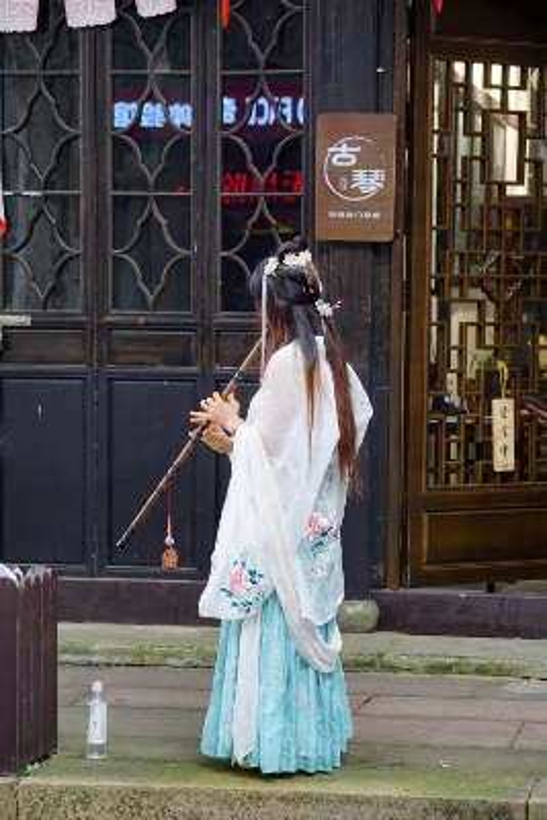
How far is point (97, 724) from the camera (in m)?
8.171
